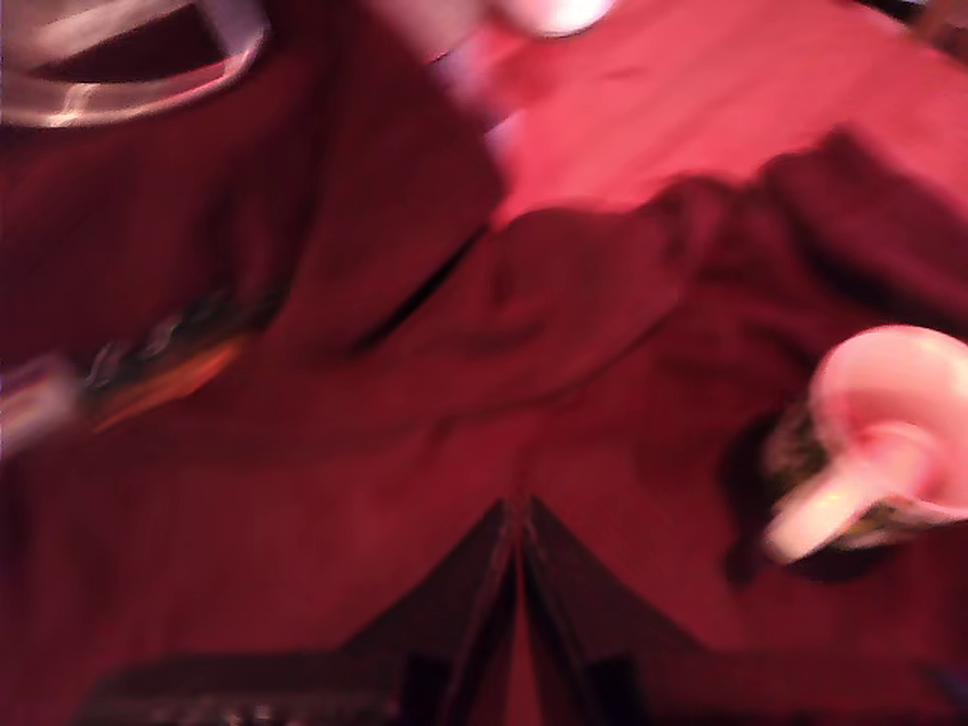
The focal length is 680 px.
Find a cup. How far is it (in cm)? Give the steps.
Pixel: (885, 439)
Endpoints: (864, 331), (864, 548)
Span in the image = 548 − 331 = 217 px
True span ≈ 9.6 cm
Depth = focal length × true span / span in the image = 680 × 9.6 / 217 = 30.1 cm
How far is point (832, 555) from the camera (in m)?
0.324
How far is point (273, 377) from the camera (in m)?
0.330
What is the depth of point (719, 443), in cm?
34.0
